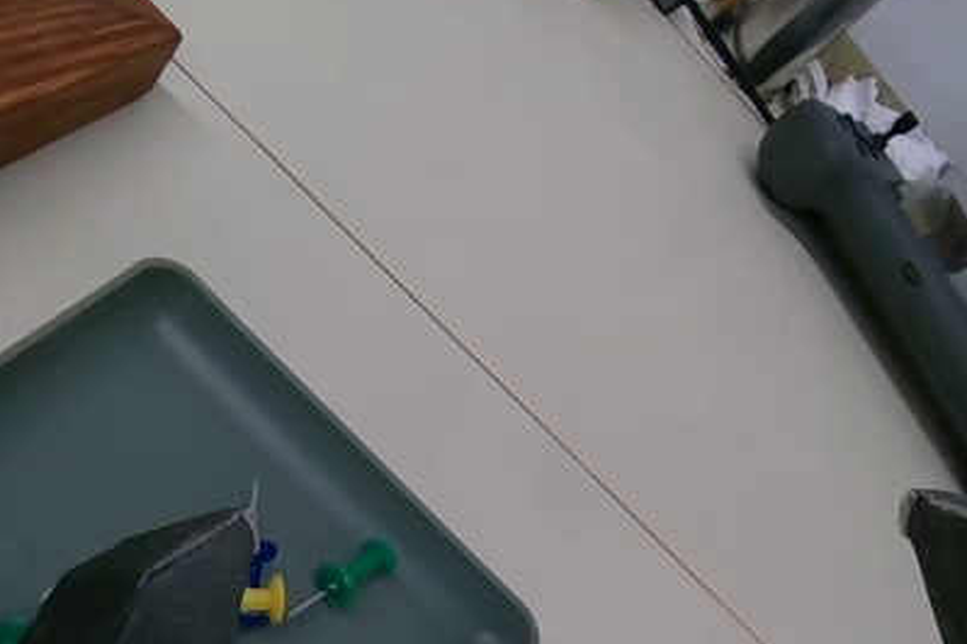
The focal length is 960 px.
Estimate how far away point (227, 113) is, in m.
0.21
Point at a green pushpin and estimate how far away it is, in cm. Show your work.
Pixel: (338, 579)
Endpoints: (311, 606), (388, 542)
Size in the image = sqrt((388 - 311)^2 + (606 - 542)^2) = 100 px
Real size ≈ 1.9 cm
Distance = focal length * real size / size in the image = 960 * 1.9 / 100 = 18.2 cm
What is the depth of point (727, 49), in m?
0.50
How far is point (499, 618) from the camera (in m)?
0.19
